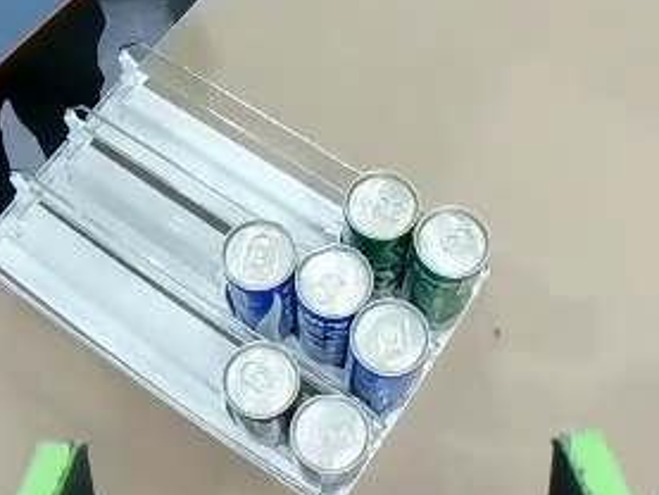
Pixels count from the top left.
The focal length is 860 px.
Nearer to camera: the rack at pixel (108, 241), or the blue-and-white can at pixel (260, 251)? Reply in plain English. Of the rack at pixel (108, 241) and the blue-and-white can at pixel (260, 251), the camera is closer to the blue-and-white can.
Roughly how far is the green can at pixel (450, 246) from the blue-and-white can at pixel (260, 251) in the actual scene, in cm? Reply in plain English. The Euclidean distance from the green can at pixel (450, 246) to the blue-and-white can at pixel (260, 251) measures 12.7 cm.
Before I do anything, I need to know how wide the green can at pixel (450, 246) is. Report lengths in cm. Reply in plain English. From the image, the width of the green can at pixel (450, 246) is estimated at 4.8 cm.
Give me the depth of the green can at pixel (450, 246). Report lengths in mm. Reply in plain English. The green can at pixel (450, 246) has a depth from the camera of 568 mm.
